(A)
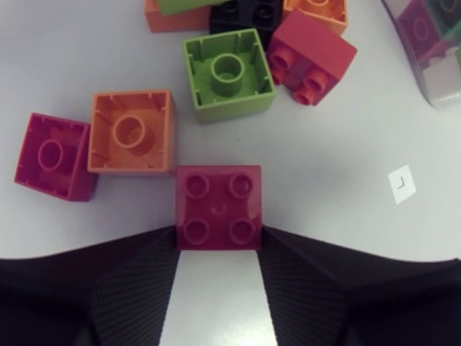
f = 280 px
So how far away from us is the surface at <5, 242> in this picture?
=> roughly 11.4 cm
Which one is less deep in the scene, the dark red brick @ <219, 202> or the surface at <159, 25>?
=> the dark red brick @ <219, 202>
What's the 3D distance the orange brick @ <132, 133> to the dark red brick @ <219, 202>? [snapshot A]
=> roughly 4.5 cm
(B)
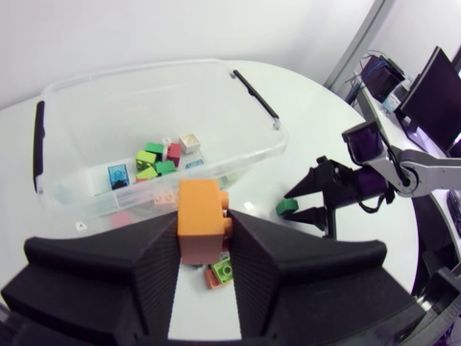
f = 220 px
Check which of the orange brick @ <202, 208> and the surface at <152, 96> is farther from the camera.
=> the surface at <152, 96>
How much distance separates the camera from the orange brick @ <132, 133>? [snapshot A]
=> roughly 10.9 cm
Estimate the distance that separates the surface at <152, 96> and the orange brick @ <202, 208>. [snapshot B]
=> roughly 26.5 cm
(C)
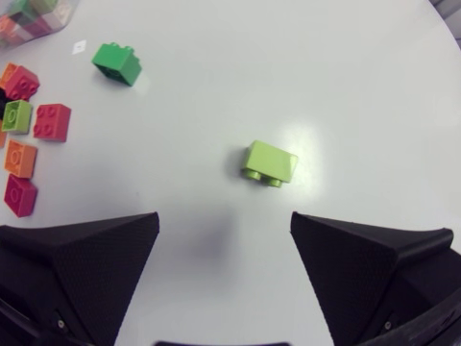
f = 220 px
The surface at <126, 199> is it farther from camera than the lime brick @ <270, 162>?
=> yes
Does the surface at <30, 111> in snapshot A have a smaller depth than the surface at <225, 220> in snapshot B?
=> no
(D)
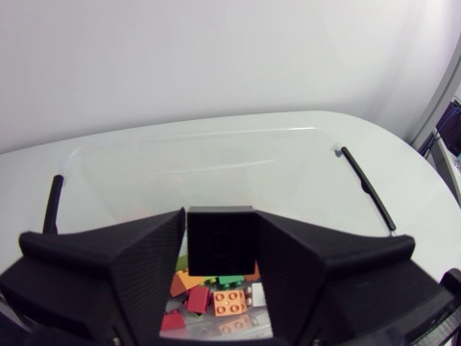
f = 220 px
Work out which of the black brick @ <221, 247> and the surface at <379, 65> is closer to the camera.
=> the black brick @ <221, 247>
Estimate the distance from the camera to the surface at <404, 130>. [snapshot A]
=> roughly 13.0 cm
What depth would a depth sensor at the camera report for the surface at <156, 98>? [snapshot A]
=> roughly 10.4 cm
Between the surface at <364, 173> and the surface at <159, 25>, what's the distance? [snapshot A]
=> roughly 12.4 cm
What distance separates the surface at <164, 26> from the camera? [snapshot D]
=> roughly 30.8 cm
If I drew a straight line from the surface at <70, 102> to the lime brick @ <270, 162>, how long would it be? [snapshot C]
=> roughly 18.8 cm
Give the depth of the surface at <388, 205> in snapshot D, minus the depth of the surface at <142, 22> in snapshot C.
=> 24.9 cm
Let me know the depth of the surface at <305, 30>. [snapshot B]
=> roughly 75.7 cm
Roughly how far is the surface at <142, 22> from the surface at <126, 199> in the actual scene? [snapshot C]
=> roughly 17.0 cm
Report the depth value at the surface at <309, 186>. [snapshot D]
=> roughly 26.4 cm
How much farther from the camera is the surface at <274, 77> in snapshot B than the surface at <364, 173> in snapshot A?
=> 58.7 cm
